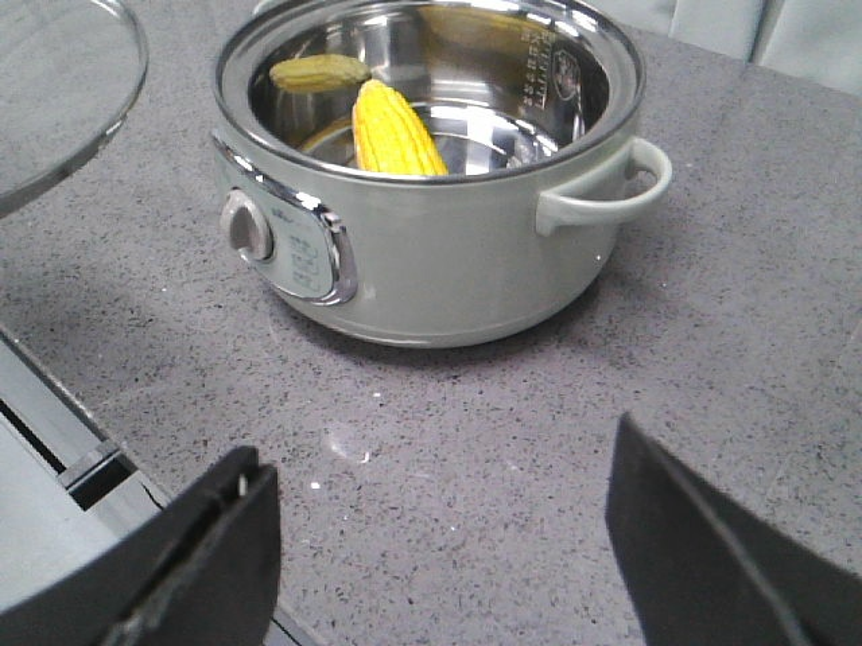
Reading the image from right to left, which do you come to first, the lid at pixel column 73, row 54 or the corn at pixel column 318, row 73?
The corn.
From the camera's view, which side of the round knob faces away from the lid, right or left, so a sideways reach there won't hit the lid?
Right.
Which of the lid or the round knob would a wiper moving upward from the image's bottom border reach sooner?
The round knob.
If you covered the half of the photo that does show the round knob, which half would stay visible, right or left?
Right.
